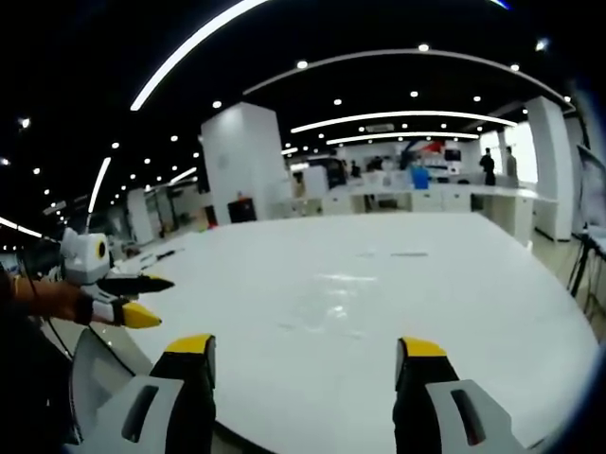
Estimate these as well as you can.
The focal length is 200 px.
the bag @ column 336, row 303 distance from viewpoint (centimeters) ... 41
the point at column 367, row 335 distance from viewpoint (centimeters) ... 30
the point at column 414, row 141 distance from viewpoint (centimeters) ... 504
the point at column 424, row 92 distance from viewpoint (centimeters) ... 293
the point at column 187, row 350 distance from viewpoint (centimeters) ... 7
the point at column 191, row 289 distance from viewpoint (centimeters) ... 55
